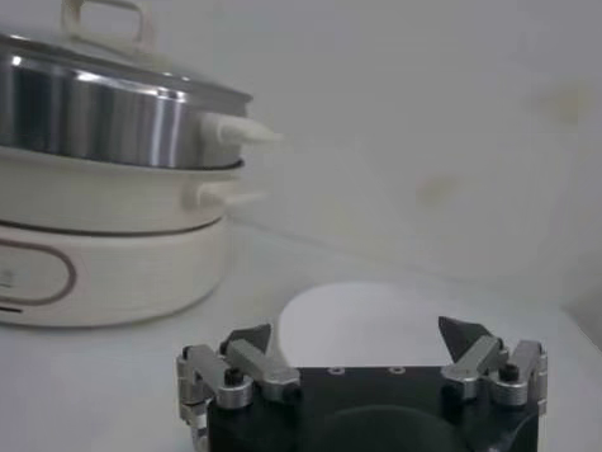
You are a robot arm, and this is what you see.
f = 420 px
> Please compare point <6, 131> and point <473, 116> and say which is nearer to the camera. Reply in plain English.
Should be point <6, 131>.
> Figure out whether point <441, 116> or point <31, 433> is nearer the camera. Reply in plain English.
The nearer one is point <31, 433>.
> depth of point <203, 334>
[centimetres] Reply in plain English.
Somewhere near 40.3 cm.
> Using depth, how far is point <203, 334> from point <38, 277> in centimetres? Reply in plain English.
Roughly 14.2 cm in a straight line.
> Say which is more distant from the camera: point <421, 85> or point <38, 277>. Reply in plain English.
Point <421, 85> is deeper.
